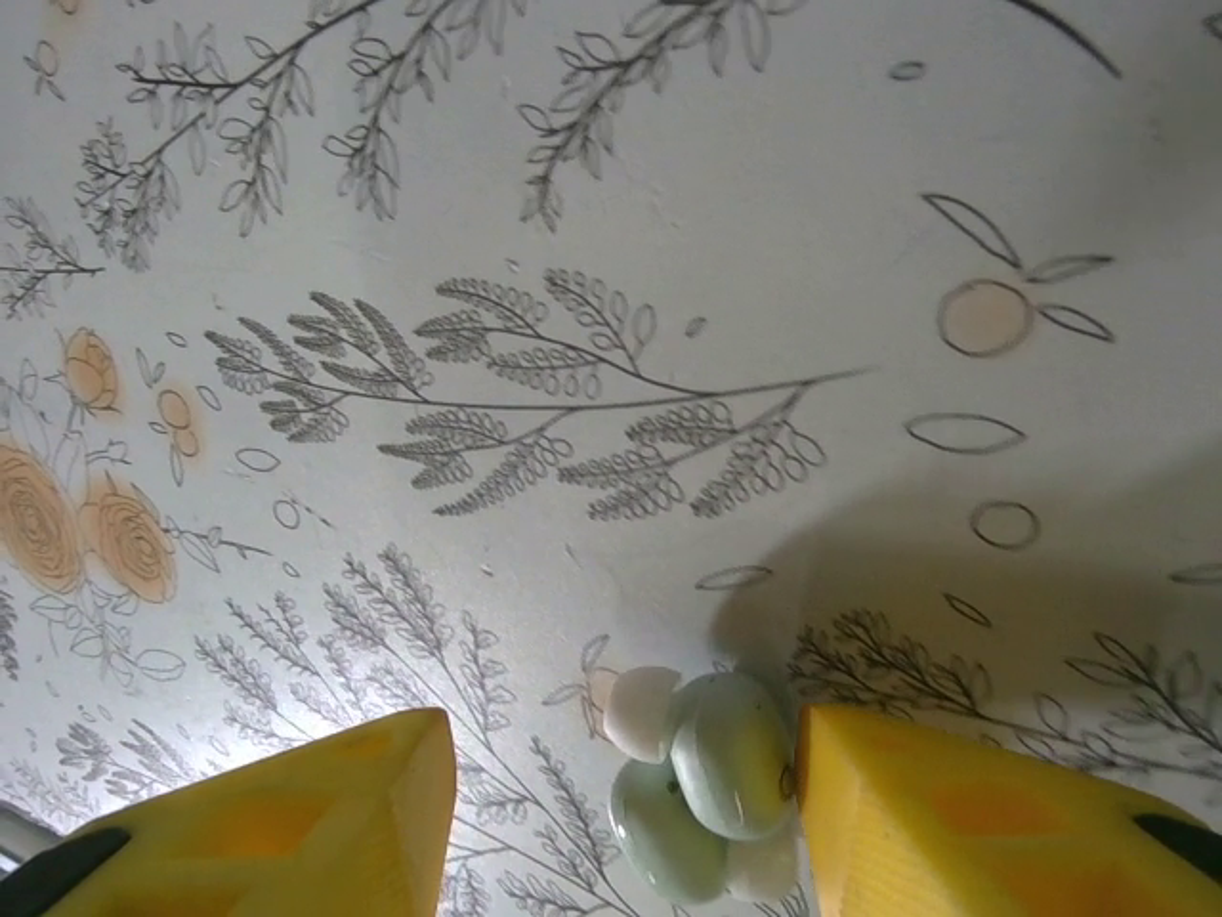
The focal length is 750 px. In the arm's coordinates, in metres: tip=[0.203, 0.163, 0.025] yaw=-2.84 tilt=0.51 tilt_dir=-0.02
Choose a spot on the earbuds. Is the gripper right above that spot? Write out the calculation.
Earbuds: pixel (716, 765)
Spot straight below the gripper: (649, 712)
Error right in the picture ≈ 0.011 m
Error up in the picture ≈ -0.003 m
Picture right, in the arm's axes = (cos(yaw), sin(yaw)) = (cos(-2.84), sin(-2.84)) = (-0.955, -0.297)
Picture up, in the arm's axes = (-sin(yaw), cos(yaw)) = (0.297, -0.955)
Move = error right × picture right + error up × picture up = 0.011 × (-0.955, -0.297) + (-0.003) × (0.297, -0.955) = (-0.011, 0.000) m
Goal = tip + move = (0.203, 0.163) + (-0.011, 0.000) = (0.192, 0.163) m
Distance to move = √((-0.011)² + 0.000²) = 0.011 m
Lined up (within 0.02 m)? 0.011 < 0.02, so yes
